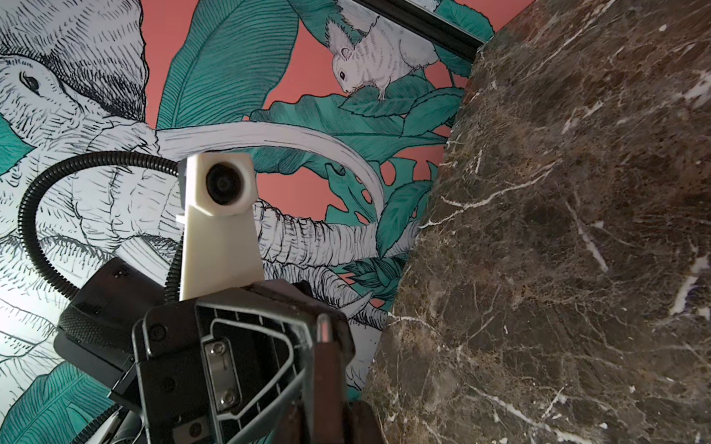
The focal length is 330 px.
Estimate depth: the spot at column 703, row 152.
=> Around 0.262 meters.
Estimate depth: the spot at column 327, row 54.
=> Around 0.665 meters.
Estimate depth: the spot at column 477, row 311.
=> Around 0.411 meters.
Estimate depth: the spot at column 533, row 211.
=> Around 0.389 meters.
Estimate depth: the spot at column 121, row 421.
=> Around 0.236 meters.
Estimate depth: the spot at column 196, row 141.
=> Around 0.591 meters.
